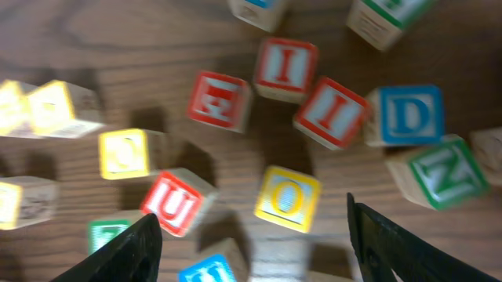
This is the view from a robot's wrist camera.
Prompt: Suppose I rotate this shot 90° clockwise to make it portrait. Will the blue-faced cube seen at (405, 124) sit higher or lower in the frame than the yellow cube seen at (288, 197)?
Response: lower

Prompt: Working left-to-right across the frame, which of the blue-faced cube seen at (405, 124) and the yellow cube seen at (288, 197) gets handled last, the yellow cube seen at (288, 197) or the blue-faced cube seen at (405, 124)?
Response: the blue-faced cube

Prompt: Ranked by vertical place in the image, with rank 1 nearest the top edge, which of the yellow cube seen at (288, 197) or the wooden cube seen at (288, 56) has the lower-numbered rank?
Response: the wooden cube

